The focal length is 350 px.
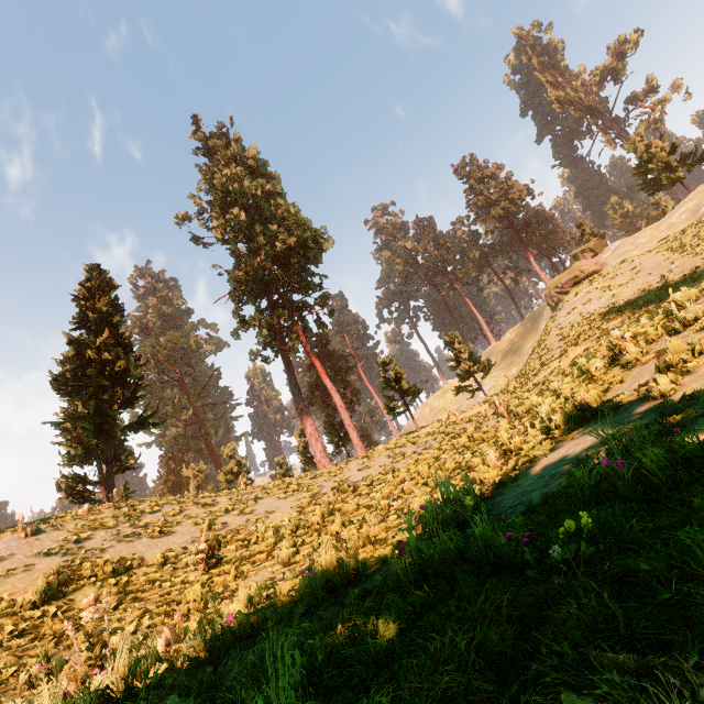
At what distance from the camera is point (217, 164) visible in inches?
1567

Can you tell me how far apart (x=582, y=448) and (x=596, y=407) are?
57.9 inches

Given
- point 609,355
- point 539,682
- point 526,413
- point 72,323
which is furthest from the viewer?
point 72,323

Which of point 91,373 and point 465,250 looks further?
point 465,250

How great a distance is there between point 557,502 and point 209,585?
315 inches

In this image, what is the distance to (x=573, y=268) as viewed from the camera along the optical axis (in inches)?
1348

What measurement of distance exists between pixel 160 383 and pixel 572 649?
233 feet

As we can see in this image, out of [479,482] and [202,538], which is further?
[202,538]

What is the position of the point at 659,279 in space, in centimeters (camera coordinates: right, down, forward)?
(1997, -468, 2286)

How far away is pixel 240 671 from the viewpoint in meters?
2.11

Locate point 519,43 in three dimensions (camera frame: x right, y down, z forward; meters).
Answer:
(37.95, -69.80, 79.62)

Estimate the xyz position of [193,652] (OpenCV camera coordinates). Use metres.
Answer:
(-1.32, 2.51, 2.93)

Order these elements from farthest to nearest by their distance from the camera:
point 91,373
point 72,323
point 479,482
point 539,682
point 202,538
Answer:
point 72,323, point 91,373, point 202,538, point 479,482, point 539,682

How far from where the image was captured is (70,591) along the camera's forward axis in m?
8.45

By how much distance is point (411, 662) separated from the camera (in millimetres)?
1565

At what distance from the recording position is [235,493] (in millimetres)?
16141

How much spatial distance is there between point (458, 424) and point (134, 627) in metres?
15.4

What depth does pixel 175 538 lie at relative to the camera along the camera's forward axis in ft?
37.0

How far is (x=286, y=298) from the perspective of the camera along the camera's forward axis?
36.8 meters

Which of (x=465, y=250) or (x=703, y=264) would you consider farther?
(x=465, y=250)

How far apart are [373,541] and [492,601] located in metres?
5.14

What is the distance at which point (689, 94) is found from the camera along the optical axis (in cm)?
5766

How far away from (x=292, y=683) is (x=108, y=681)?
2344 millimetres
